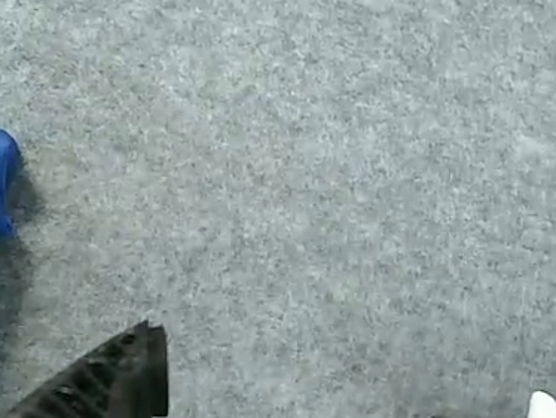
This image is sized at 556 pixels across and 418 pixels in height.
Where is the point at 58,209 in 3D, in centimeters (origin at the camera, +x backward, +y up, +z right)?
(-23.5, 0.0, -7.8)

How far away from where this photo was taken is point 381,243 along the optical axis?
0.235m

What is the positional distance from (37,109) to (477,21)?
0.541 feet

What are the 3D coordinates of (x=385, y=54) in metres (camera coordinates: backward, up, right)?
(-0.256, 0.056, 0.039)

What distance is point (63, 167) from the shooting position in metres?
0.240

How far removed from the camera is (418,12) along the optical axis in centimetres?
26.2

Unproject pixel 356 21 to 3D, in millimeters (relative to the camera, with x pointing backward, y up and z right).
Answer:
(-261, 69, 28)

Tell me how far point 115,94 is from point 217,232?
0.216 ft

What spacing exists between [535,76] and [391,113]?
0.053 meters

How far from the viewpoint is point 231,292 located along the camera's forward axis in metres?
0.228

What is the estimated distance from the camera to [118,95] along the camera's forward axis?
0.249 metres

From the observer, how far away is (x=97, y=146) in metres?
0.243

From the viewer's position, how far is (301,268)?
23.2 cm

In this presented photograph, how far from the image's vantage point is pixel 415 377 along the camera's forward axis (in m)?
0.222

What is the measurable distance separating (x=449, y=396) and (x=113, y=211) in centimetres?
12.9

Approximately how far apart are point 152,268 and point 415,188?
0.095 meters

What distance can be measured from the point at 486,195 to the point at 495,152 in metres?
0.016

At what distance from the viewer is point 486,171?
0.800 feet
